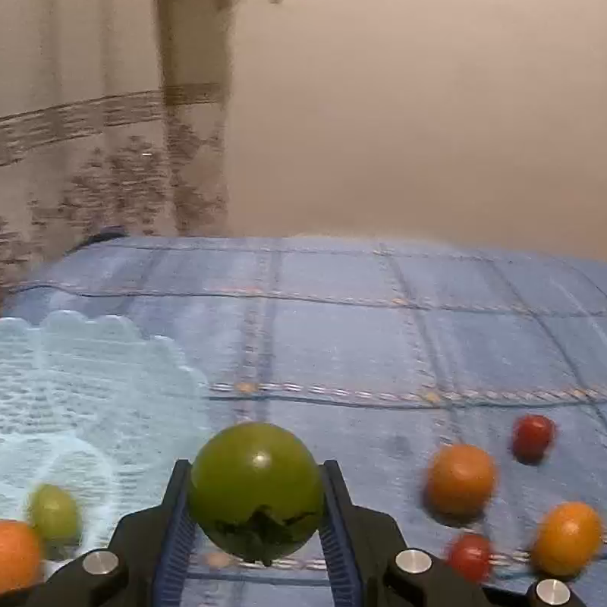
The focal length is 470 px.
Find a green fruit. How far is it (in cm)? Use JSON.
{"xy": [256, 496], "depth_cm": 9.7}
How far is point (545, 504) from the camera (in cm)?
22.5
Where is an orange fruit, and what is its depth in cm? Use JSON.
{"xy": [7, 551], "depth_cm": 16.9}
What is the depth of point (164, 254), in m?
0.51
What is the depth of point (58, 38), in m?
0.46
